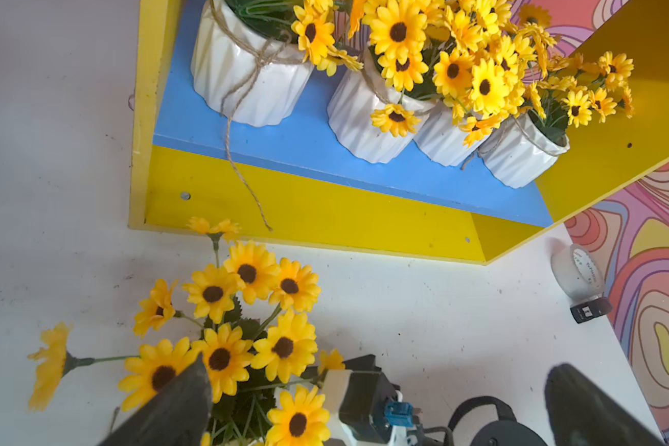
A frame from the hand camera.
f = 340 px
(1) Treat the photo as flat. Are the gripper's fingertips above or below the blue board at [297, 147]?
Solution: Below.
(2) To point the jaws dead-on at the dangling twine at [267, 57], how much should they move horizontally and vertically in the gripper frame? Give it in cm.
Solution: 7.8 to the left; 5.6 up
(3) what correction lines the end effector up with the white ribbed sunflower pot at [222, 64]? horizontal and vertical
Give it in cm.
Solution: 11.1 to the left; 5.1 up
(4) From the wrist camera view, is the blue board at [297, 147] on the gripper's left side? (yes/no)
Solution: Yes.
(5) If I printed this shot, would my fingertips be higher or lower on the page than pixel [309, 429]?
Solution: Higher.
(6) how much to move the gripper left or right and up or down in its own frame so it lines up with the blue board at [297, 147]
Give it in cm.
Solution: 7.1 to the left; 2.0 down
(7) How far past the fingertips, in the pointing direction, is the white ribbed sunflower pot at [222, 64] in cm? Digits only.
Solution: 19.6
